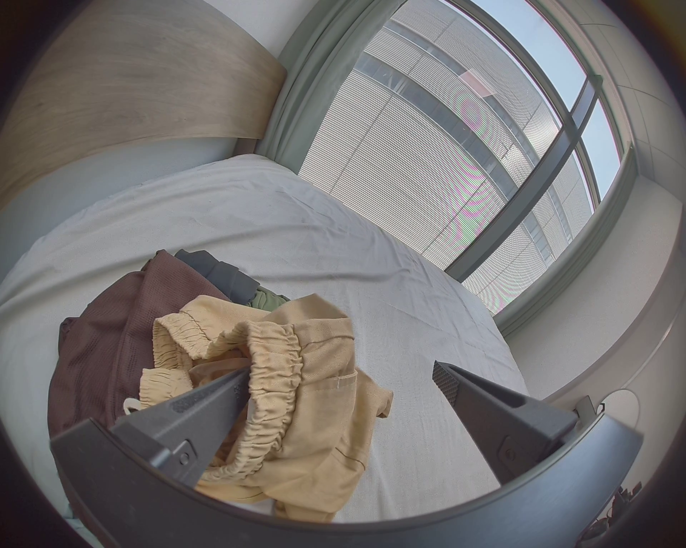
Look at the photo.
Query: Please report the distance between the lens and the surface at (x=240, y=138).
Result: approximately 26.9 inches
Query: Which of these is closer to the viewer: the surface at (x=411, y=298) or the surface at (x=239, y=241)?
Result: the surface at (x=239, y=241)
Query: Not the pixel distance, the real one: how far is the surface at (x=240, y=138) from the surface at (x=189, y=184)?
Result: approximately 19.8 inches
Query: I'd like the distance from the camera to the surface at (x=487, y=244).
Result: approximately 44.6 inches
Query: Please tell me the depth of the surface at (x=416, y=152) as seen from the camera.
Result: approximately 36.2 inches
Query: The surface at (x=369, y=187) is how far from the camera?
Result: approximately 41.7 inches
